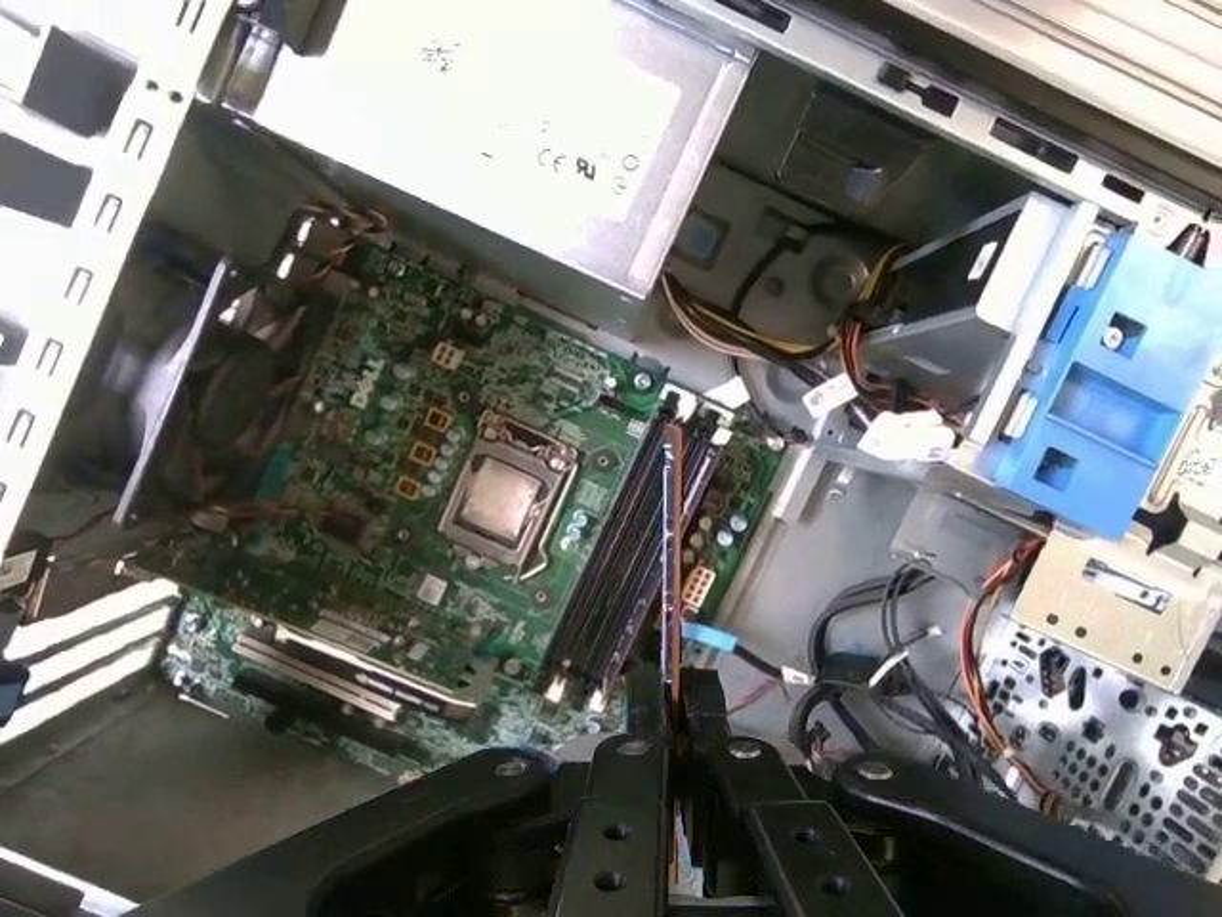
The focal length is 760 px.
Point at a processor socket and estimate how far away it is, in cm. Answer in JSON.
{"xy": [516, 478], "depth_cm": 37.0}
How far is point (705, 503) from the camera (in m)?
0.37
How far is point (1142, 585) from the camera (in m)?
0.23
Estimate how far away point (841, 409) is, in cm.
37.7
